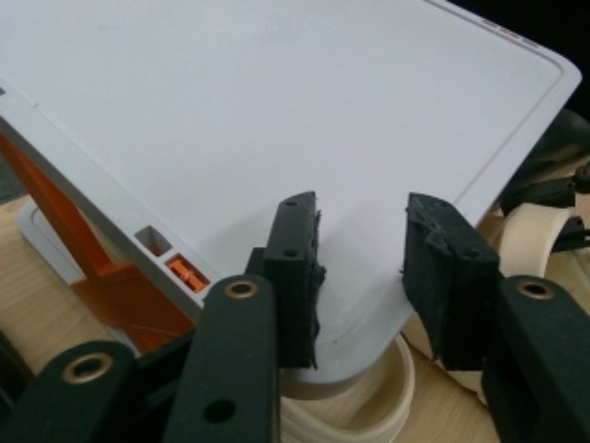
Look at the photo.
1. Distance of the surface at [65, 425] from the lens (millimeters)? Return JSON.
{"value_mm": 49}
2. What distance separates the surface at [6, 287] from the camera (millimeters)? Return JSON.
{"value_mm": 273}
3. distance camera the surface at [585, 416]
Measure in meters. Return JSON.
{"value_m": 0.043}
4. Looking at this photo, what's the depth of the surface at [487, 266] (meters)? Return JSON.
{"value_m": 0.068}
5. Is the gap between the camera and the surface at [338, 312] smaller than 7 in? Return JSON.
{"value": true}
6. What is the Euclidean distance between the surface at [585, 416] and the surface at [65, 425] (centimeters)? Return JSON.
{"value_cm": 6.1}
